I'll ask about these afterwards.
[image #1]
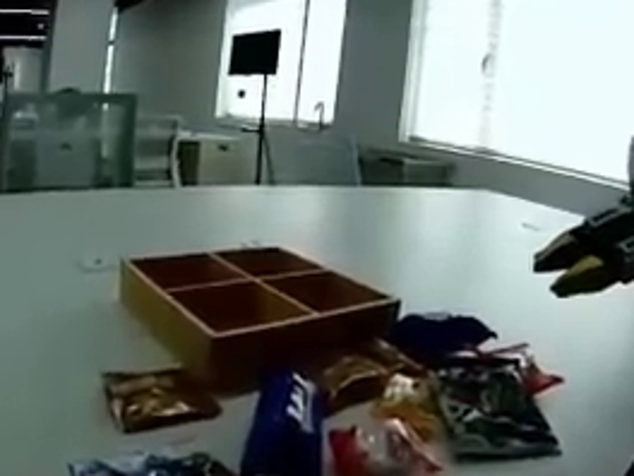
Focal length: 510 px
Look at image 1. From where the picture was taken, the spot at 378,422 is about 302 mm away.
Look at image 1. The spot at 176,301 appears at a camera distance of 408 mm.
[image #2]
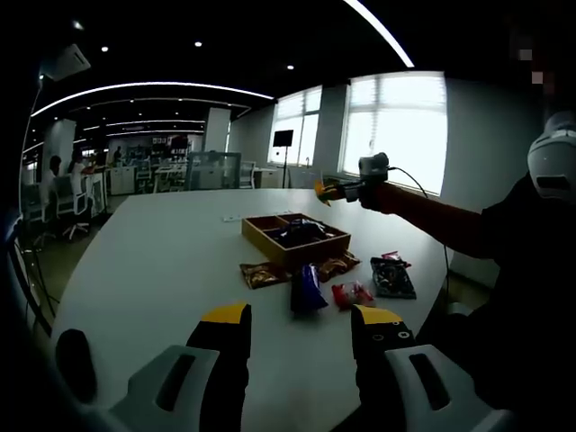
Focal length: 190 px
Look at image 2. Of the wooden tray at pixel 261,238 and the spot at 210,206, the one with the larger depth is the spot at 210,206.
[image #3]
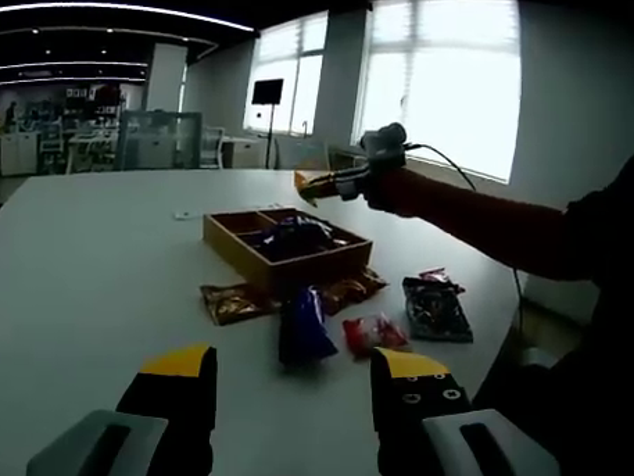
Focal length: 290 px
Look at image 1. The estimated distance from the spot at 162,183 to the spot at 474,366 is 3198 mm.
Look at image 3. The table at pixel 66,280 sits 265 mm from the camera.
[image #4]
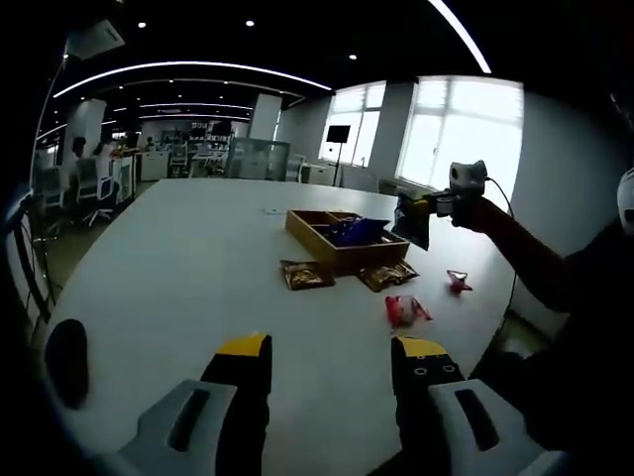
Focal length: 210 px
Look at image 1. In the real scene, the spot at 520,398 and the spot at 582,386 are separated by 122 mm, point to point.
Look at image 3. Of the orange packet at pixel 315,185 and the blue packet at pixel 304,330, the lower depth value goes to the blue packet.
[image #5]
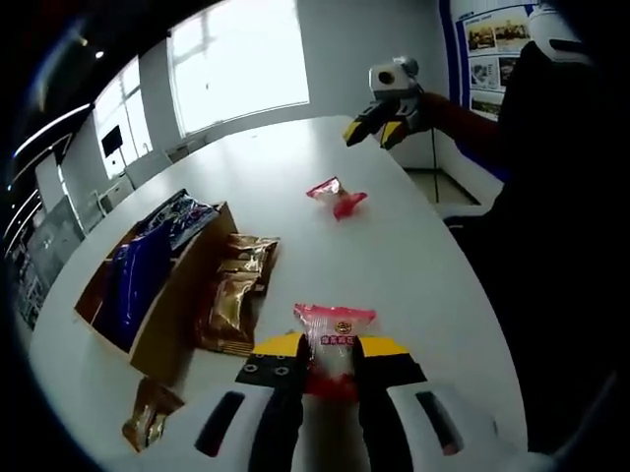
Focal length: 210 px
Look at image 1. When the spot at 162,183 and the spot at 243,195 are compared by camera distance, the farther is the spot at 162,183.
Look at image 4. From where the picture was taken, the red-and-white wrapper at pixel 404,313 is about 246 mm away.
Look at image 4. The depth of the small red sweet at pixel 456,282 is 360 mm.
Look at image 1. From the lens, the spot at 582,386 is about 423 mm away.
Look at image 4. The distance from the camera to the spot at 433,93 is 2148 mm.
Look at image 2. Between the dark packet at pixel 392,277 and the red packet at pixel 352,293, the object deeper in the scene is the dark packet.
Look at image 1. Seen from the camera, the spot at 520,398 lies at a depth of 354 mm.
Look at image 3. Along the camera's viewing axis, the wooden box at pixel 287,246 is 408 mm out.
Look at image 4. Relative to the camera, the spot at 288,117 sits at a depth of 5344 mm.
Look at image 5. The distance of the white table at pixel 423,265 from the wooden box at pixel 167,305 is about 220 mm.
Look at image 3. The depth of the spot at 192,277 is 356 mm.
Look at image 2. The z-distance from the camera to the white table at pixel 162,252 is 332 mm.
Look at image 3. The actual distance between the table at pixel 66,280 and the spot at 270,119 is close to 3868 mm.
